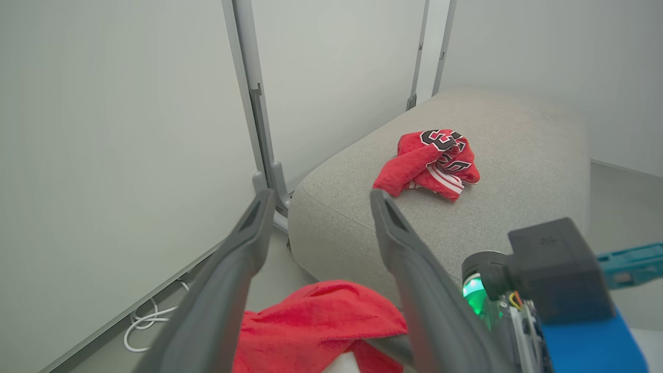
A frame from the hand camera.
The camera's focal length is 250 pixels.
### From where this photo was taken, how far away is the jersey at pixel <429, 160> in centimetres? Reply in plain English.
The depth is 43.2 cm.

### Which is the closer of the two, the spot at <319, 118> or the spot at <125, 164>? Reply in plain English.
The nearer one is the spot at <125, 164>.

